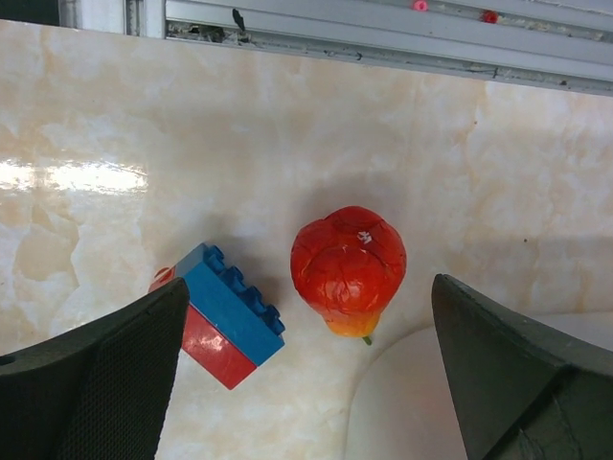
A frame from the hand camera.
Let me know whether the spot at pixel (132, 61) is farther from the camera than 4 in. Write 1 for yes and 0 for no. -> 1
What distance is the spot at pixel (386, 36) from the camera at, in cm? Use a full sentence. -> From the viewpoint of this photo, the spot at pixel (386, 36) is 24.8 cm away.
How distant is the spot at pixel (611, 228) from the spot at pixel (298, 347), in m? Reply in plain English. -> Straight-line distance, the spot at pixel (298, 347) to the spot at pixel (611, 228): 0.235 m.
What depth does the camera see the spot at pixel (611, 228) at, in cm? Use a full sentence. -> From where the picture was taken, the spot at pixel (611, 228) is about 28.7 cm away.
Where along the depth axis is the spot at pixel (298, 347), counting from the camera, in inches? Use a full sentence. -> Looking through the camera, the spot at pixel (298, 347) is about 10.1 in away.
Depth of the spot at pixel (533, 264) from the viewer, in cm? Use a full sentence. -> In camera coordinates, the spot at pixel (533, 264) has a depth of 27.9 cm.
